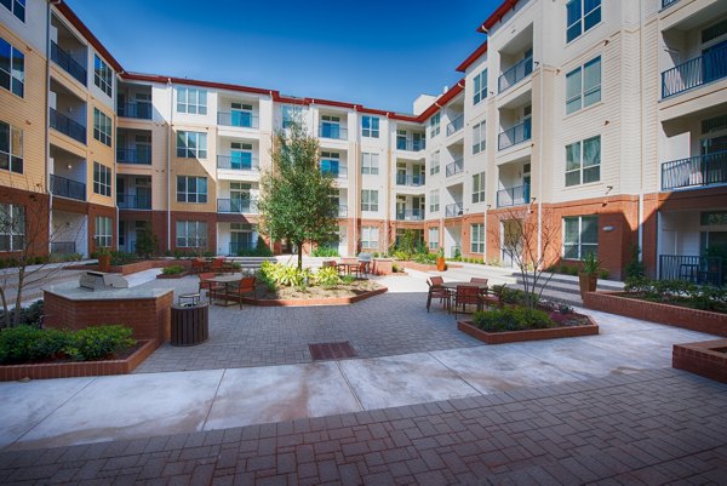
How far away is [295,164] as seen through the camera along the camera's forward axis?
1390cm

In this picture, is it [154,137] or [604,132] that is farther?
[154,137]

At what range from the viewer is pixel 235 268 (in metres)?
18.3

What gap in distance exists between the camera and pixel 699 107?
13266 millimetres

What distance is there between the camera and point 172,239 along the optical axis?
27.3 meters

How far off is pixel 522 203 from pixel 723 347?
16.1 m

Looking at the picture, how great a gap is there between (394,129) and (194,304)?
31339 mm

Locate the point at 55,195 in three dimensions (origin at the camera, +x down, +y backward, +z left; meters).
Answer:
(-2.53, -18.39, 16.51)

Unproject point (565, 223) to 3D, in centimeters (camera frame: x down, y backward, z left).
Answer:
(-102, -1808, -1062)

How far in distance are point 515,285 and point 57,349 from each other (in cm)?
1426

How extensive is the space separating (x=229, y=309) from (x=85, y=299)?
4.13 meters

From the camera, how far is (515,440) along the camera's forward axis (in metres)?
3.54

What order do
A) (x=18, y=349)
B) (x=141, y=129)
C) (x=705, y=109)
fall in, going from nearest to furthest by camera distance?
(x=18, y=349) → (x=705, y=109) → (x=141, y=129)

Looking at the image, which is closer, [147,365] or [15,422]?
[15,422]

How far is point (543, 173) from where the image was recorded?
739 inches

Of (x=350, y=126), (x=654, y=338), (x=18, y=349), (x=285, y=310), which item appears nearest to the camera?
(x=18, y=349)

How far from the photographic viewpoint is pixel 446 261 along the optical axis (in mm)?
25109

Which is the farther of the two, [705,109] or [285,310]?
[705,109]

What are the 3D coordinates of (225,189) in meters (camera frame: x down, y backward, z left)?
(-4.63, -29.84, 11.95)

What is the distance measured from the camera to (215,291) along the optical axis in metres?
10.9

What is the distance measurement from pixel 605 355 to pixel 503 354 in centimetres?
182

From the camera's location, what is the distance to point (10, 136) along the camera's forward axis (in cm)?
1556

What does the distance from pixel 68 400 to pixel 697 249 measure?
20.5 metres
